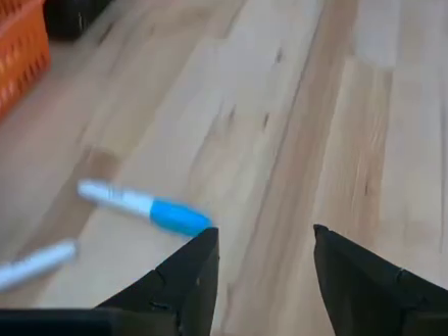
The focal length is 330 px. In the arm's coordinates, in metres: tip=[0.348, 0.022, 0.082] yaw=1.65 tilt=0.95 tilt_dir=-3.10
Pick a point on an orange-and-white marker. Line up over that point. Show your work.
Orange-and-white marker: at (2, 276)
Where the gripper would land: (249, 313)
Offset right in the image ≈ -0.138 m
Offset up in the image ≈ 0.015 m
Image right, in the arm's axes = (cos(yaw), sin(yaw)) = (cos(1.65), sin(1.65)) = (-0.079, 0.997)
Image up, in the arm's axes = (-sin(yaw), cos(yaw)) = (-0.997, -0.079)
Move = offset right * image right + offset up * image up = -0.138 * (-0.079, 0.997) + 0.015 * (-0.997, -0.079) = (-0.004, -0.139) m
Goal = tip + move = (0.348, 0.022) + (-0.004, -0.139) = (0.344, -0.117) m
Distance to move = sqrt((-0.004)^2 + (-0.139)^2) = 0.139 m
Lined up before the move (within 0.02 m)? 0.139 >= 0.02, so no
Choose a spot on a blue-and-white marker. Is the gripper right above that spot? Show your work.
Blue-and-white marker: at (147, 208)
Where the gripper would land: (249, 313)
Offset right in the image ≈ -0.064 m
Offset up in the image ≈ 0.057 m
Image right, in the arm's axes = (cos(yaw), sin(yaw)) = (cos(1.65), sin(1.65)) = (-0.079, 0.997)
Image up, in the arm's axes = (-sin(yaw), cos(yaw)) = (-0.997, -0.079)
Move = offset right * image right + offset up * image up = -0.064 * (-0.079, 0.997) + 0.057 * (-0.997, -0.079) = (-0.052, -0.068) m
Goal = tip + move = (0.348, 0.022) + (-0.052, -0.068) = (0.296, -0.046) m
Distance to move = sqrt((-0.052)^2 + (-0.068)^2) = 0.086 m
Lined up (within 0.02 m)? 0.086 >= 0.02, so no
